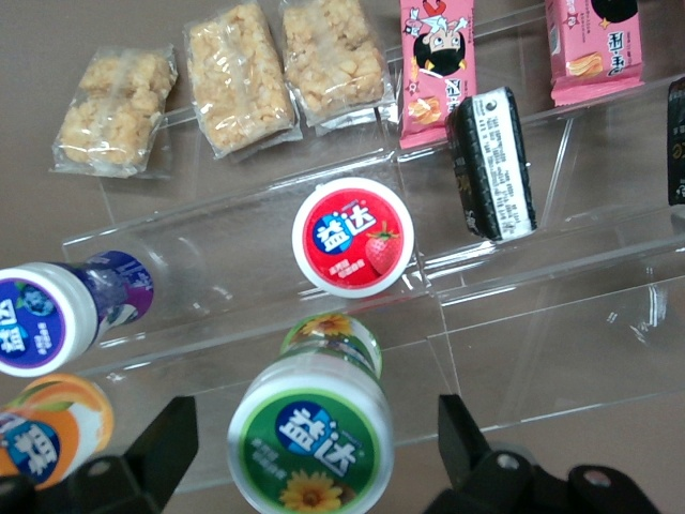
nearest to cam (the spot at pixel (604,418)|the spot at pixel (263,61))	the spot at pixel (263,61)
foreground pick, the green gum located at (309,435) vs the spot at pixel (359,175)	the green gum located at (309,435)
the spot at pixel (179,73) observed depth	341 mm
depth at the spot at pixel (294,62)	301 mm
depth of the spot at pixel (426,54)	269 mm
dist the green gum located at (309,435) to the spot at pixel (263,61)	267 mm
